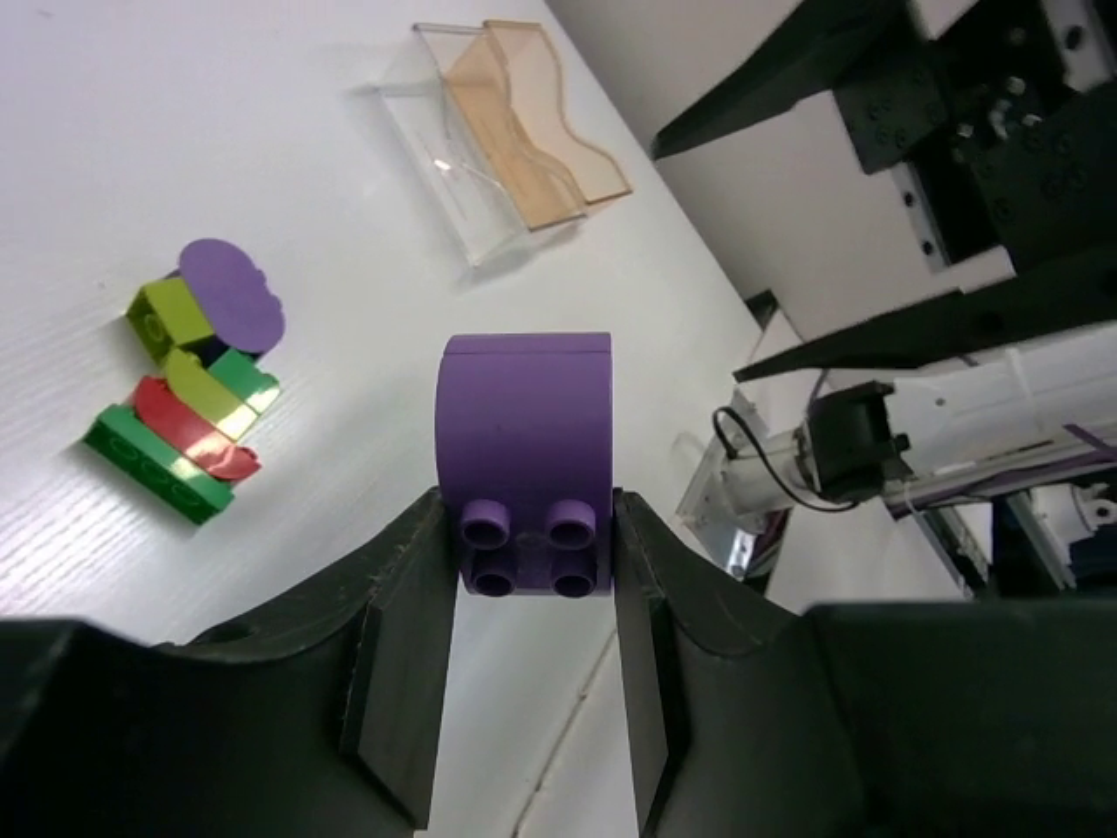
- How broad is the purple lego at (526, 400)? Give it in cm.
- 3.2 cm
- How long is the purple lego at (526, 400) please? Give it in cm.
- 5.2 cm
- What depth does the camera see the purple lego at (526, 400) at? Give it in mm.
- 125 mm
